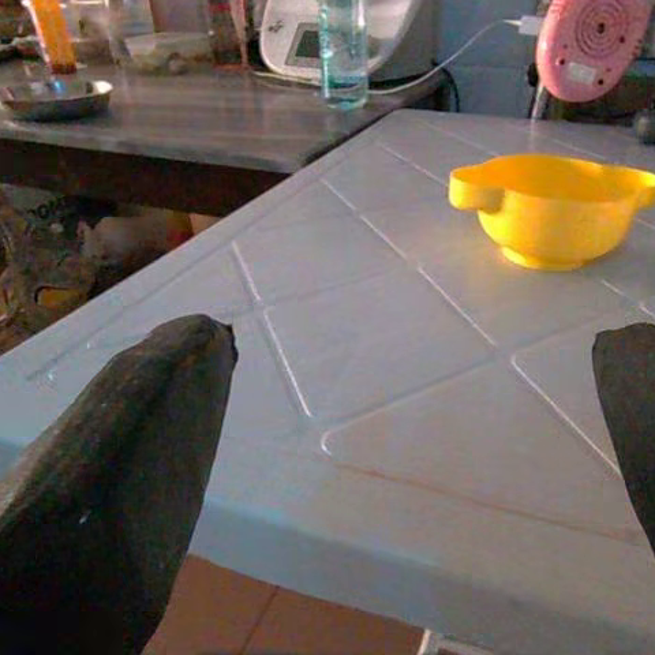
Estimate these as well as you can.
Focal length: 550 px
- Where should a robot be, left or right of the yellow bowl near (556, 212), to pull it away from the side edge of the picture it's nearest?
= left
- Would turning the camera right reduce the error in centring the steel bowl near (25, 103)?
= no
